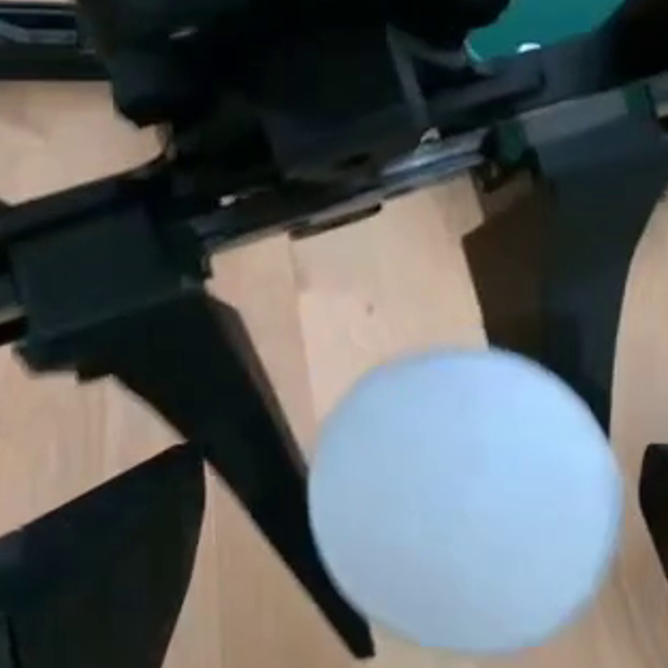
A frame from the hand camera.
Operator: if the fingers only open to 0.91 in, is the white cap seen at (464,468) narrow enough for them? Return a boolean.
Robot: false
Operator: to bring the white cap seen at (464,468) to the blue bin seen at (562,5), closer to camera or farther from camera?
Robot: farther
Operator: vertically in the picture, does the white cap seen at (464,468) go down or up to reach the blue bin seen at (562,5)?
Robot: up
